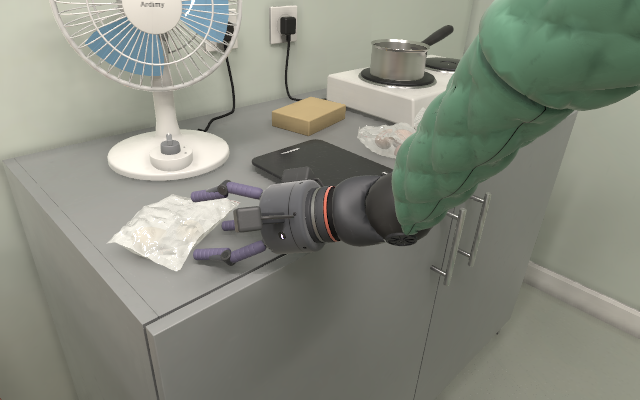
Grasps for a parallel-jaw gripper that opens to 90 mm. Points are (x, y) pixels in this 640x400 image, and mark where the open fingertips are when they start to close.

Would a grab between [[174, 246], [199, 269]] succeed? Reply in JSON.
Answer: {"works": false, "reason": "misses"}

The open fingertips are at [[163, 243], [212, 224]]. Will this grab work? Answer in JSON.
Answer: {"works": false, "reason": "blocked"}

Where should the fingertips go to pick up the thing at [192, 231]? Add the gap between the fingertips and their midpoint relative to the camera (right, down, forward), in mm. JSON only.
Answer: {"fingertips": [[173, 224], [205, 247]], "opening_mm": 74, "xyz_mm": [-173, 47, 597]}

